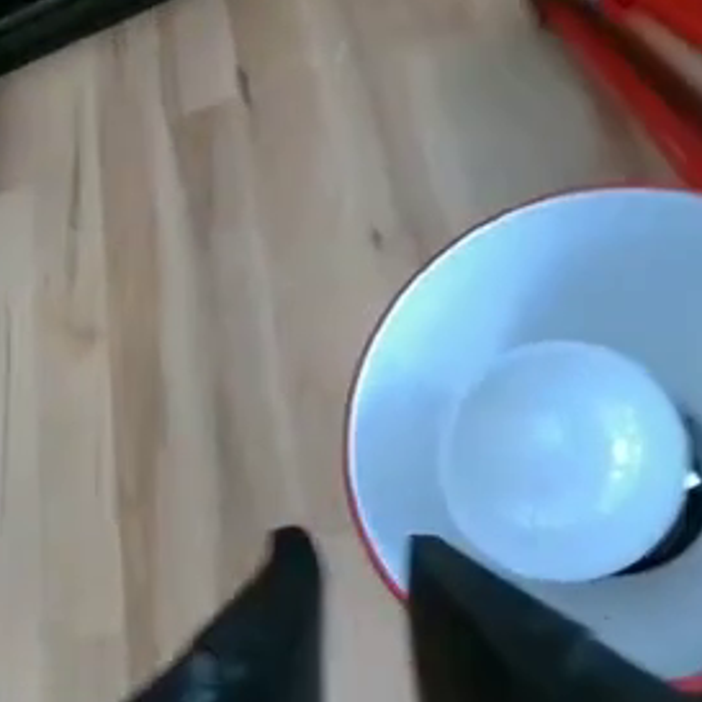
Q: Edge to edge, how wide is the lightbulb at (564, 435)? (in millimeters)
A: 55 mm
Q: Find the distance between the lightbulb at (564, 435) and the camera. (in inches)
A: It's about 7.4 in away.
